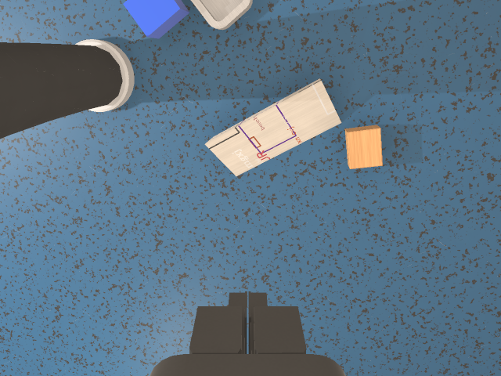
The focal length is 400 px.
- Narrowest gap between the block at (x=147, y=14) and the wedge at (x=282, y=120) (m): 0.140
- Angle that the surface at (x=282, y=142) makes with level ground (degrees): 39
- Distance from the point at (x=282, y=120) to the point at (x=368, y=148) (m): 0.110
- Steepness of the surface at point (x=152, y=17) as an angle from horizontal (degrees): 0
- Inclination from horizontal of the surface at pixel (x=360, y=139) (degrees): 0
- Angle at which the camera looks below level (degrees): 71
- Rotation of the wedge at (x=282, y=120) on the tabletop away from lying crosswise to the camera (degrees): 29
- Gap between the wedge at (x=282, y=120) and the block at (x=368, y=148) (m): 0.009
